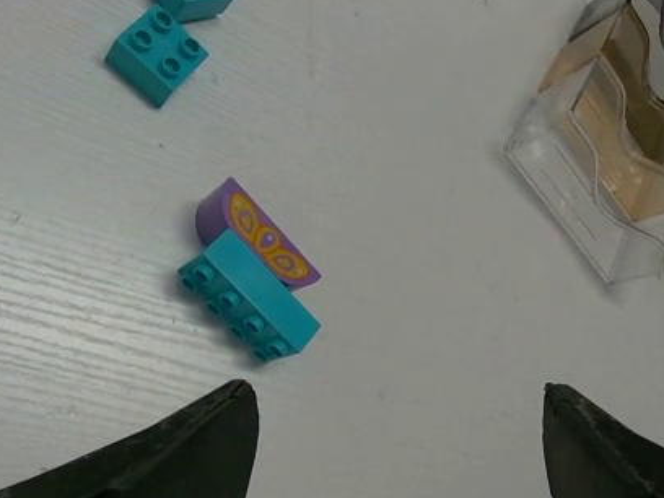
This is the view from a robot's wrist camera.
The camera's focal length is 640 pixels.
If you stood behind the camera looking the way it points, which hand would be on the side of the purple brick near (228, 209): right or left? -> Left
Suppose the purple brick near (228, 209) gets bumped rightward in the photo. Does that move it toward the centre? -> Yes
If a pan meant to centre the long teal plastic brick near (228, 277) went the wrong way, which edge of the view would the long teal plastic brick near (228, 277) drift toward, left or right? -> Left
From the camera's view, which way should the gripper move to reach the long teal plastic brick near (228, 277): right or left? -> Left
